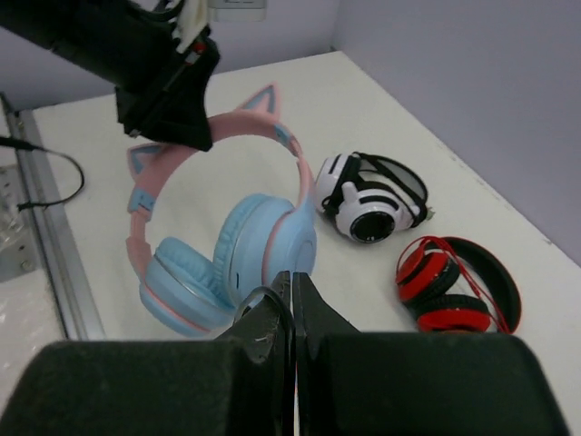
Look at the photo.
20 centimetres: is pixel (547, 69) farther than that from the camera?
Yes.
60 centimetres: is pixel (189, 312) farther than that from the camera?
No.
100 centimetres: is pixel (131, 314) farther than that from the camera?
No.
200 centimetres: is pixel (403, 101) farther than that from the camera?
No.
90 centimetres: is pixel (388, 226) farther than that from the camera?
No.
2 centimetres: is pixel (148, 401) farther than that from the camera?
Yes.
